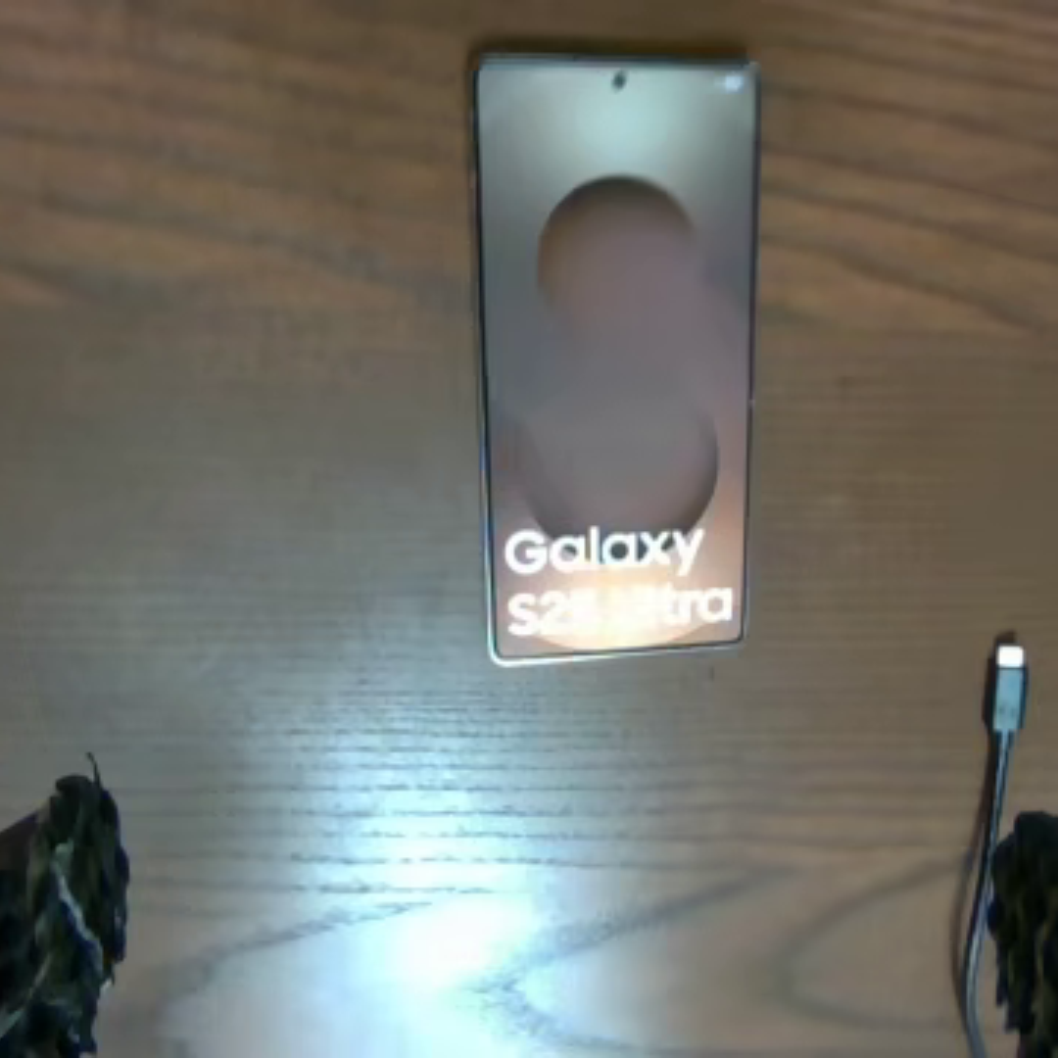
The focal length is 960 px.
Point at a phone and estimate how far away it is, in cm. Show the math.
Pixel: (615, 136)
Opposite edges: (480, 358), (750, 358)
Size in pixels = 750 - 480 = 270 px
True size: about 7.7 cm
Depth = focal length * true size / size in pixels = 960 * 7.7 / 270 = 27.4 cm
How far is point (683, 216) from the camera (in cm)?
26.1
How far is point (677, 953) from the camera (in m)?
0.324
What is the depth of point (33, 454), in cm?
24.8
